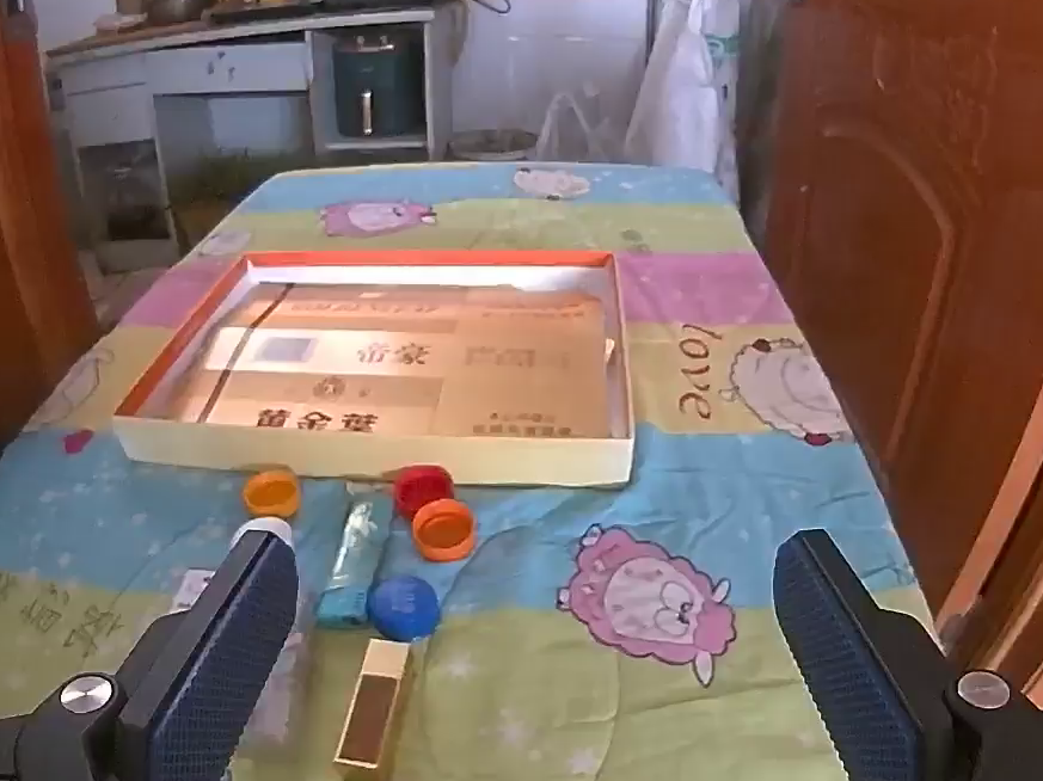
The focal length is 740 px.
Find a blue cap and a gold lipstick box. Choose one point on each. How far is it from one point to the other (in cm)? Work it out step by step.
Blue cap: at (403, 607), depth ≈ 29.6 cm
Gold lipstick box: at (379, 711), depth ≈ 24.7 cm
Difference in the image plane ≈ 2.5 cm
Depth difference = 29.6 − 24.7 = 4.9 cm
Distance = √(difference in the image plane² + depth difference²) = √(2.5² + 4.9²) = 5.5 cm
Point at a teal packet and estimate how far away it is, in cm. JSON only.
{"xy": [355, 559], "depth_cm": 32.2}
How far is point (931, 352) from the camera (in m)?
0.754
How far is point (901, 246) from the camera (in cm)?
82.0
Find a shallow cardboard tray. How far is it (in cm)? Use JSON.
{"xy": [376, 463], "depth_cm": 37.9}
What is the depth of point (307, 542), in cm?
34.2
